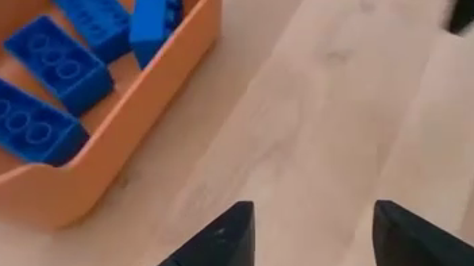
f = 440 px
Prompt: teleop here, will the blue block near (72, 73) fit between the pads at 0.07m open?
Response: yes

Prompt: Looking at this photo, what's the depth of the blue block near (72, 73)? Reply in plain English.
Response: I'd say 0.254m.

